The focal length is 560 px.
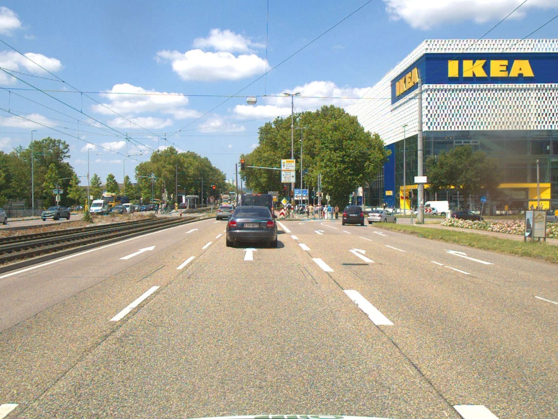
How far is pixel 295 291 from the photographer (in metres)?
9.82

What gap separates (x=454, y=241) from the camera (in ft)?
80.2

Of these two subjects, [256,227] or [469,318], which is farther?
[256,227]

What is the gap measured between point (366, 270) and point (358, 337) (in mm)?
6879

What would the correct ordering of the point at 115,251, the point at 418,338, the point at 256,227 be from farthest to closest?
the point at 256,227
the point at 115,251
the point at 418,338

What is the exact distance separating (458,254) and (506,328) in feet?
37.3

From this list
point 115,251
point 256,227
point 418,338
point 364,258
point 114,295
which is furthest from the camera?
point 256,227

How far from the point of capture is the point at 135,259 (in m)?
15.3

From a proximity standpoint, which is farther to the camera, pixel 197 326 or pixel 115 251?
pixel 115 251

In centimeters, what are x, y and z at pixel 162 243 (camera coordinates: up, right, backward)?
(-124, -446, -2153)

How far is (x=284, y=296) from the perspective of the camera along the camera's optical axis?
30.7 feet

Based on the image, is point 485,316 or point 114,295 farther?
point 114,295

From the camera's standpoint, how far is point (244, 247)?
65.3 feet

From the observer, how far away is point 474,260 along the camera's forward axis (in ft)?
53.5

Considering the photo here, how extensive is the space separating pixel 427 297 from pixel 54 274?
763cm

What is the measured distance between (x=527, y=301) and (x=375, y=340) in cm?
416

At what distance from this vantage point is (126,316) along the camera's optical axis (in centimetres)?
755

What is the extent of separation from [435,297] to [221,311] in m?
3.76

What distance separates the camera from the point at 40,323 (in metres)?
7.15

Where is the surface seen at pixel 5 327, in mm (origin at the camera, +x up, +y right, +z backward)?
(-1378, -3352, -6836)

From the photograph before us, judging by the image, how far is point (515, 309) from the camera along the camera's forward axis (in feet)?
27.9

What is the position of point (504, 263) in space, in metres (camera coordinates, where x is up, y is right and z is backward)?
(-1.41, 6.22, -15.63)

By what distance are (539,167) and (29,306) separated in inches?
677
